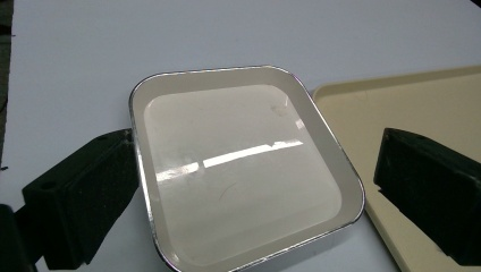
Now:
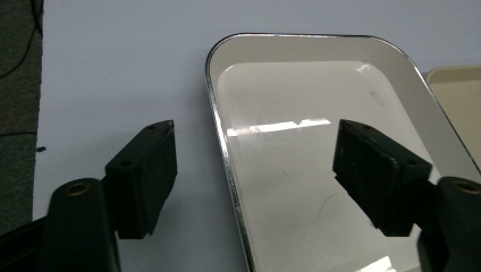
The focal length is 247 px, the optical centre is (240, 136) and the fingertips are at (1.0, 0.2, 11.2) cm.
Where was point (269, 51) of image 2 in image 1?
[184, 85]
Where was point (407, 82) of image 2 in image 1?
[299, 96]
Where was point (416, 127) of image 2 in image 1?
[309, 131]
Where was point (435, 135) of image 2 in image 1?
[320, 136]
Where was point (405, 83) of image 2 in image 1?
[297, 97]
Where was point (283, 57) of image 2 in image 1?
[197, 87]
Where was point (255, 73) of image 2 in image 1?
[175, 102]
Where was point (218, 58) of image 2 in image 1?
[140, 96]
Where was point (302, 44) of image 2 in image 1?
[209, 77]
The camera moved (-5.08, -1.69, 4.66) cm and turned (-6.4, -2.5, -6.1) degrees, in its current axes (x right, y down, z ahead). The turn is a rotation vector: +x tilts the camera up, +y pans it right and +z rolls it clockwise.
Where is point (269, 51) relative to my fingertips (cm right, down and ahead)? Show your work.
Same point in image 1: (184, 85)
Lens distortion: small
Corrected for the turn = (184, 85) rotated by (6.4, 2.5, 6.1) degrees = (201, 51)
Shift in x = 201 − 269 = -68 px
Pixels from centre = 201 − 240 = -39 px
Depth = (focal length × move right − pixels from centre × move ahead) / shift = (247 × (-5.08) − (-39) × 4.66) / (-68) = (-1254.76 − (-181.74)) / (-68) = -1073.02 / (-68) = 15.8 cm
Right of the camera = (x − centre x) × depth / focal length = (269 − 240) × 15.8 / 247 = 1.9 cm
Down from the camera = (y − centre y) × depth / focal length = (51 − 136) × 15.8 / 247 = -5.4 cm
Offset = (right, down, depth) − fingertips = (1.9, -5.4, 15.8) − (1.0, 0.2, 11.2) = (0.9, -5.6, 4.6) cm
Is that point where the fingertips would close? no
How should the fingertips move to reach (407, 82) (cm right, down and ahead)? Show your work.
Same point in image 1: (299, 96)
Lens distortion: small
Corrected for the turn = (299, 96) rotated by (6.4, 2.5, 6.1) degrees = (318, 74)
Shift in x = 318 − 407 = -89 px
Pixels from centre = 318 − 240 = 78 px
Depth = (focal length × move right − pixels from centre × move ahead) / shift = (247 × (-5.08) − 78 × 4.66) / (-89) = (-1254.76 − 363.48) / (-89) = -1618.24 / (-89) = 18.2 cm
Right of the camera ≈ 12.5 cm
Down from the camera ≈ -4.0 cm
Offset = (right, down, depth) − fingertips = (12.5, -4.0, 18.2) − (1.0, 0.2, 11.2) = (11.5, -4.2, 7.0) cm
Is that point where the fingertips would close? no
